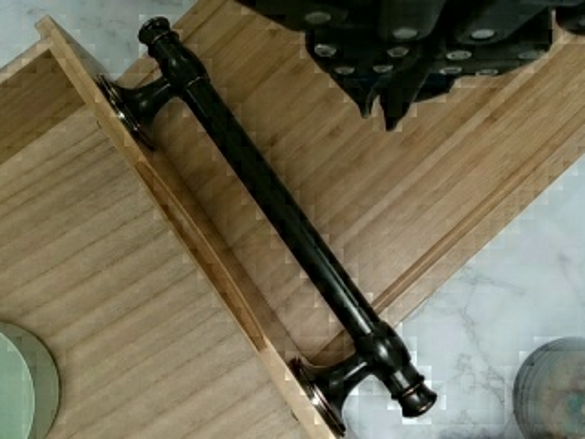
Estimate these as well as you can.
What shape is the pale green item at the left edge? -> It looks round, though only part of it is in view.
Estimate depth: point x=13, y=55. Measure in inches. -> 18.7 inches
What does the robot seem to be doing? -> Probably reaching for the tray's handle
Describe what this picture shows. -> A black gripper is above a wooden board on a marbled surface, next to a wooden tray with a dark metal handle and two partly visible round items at the edges.
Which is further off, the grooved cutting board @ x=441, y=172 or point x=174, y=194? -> the grooved cutting board @ x=441, y=172
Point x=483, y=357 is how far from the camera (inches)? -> 17.1 inches
